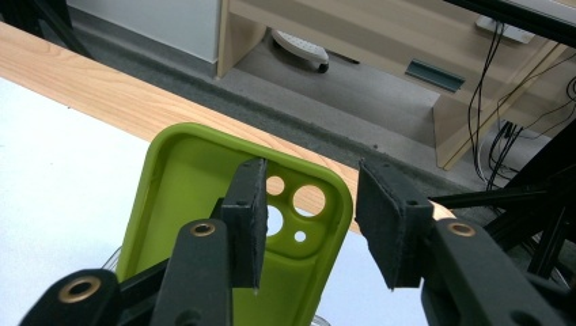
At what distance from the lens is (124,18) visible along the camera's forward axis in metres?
1.415

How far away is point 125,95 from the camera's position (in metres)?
0.330

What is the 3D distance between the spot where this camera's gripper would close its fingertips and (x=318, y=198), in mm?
178

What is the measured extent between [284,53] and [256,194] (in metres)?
1.886

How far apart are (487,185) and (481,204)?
495mm

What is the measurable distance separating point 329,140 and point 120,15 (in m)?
1.170

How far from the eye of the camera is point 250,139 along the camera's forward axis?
32.7cm

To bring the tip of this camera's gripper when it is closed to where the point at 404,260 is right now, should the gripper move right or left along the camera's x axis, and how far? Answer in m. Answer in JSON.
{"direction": "right", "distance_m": 0.022}

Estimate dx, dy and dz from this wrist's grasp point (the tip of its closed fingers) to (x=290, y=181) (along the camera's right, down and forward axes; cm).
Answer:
(-0.8, 0.1, 0.5)

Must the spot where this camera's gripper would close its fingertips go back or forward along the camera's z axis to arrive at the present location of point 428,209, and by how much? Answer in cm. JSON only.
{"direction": "back", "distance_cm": 3.9}

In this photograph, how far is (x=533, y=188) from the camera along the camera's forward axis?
36.19 inches

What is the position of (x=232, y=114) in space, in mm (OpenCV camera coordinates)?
(-246, -217, 1340)

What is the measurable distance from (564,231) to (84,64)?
1.223 metres

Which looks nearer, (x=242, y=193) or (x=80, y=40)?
(x=242, y=193)

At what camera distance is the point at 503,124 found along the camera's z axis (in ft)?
4.388

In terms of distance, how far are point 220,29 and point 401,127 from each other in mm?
1032

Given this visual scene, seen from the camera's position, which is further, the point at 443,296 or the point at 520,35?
the point at 520,35

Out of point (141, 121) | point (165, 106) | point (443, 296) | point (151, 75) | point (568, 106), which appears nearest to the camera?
point (443, 296)

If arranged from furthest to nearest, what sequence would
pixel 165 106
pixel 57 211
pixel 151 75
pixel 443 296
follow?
pixel 151 75, pixel 165 106, pixel 57 211, pixel 443 296

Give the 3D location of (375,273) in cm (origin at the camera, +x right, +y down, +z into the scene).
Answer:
(6.8, 8.6, 22.8)

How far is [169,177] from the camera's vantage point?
0.398 ft

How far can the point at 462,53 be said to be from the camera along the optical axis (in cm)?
105.8

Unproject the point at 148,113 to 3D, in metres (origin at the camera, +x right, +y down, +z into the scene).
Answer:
(-0.150, -0.053, 0.319)

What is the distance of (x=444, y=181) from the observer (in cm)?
135.5

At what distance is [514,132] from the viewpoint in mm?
1303

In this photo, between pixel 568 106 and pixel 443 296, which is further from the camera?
pixel 568 106

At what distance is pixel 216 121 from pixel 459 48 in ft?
3.494
